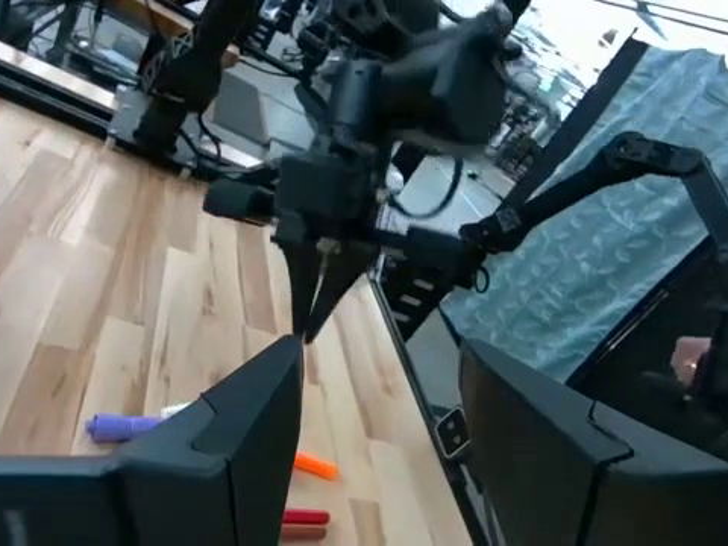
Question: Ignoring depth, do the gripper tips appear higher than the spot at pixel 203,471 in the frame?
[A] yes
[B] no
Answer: [A] yes

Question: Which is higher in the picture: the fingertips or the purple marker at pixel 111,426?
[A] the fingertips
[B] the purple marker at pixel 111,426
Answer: [A] the fingertips

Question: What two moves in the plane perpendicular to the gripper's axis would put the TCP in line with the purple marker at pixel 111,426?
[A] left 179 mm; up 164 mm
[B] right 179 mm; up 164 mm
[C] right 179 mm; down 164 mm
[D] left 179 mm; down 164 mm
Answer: [D] left 179 mm; down 164 mm

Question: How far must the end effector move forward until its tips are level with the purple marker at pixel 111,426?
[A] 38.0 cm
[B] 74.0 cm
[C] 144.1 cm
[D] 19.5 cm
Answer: [D] 19.5 cm

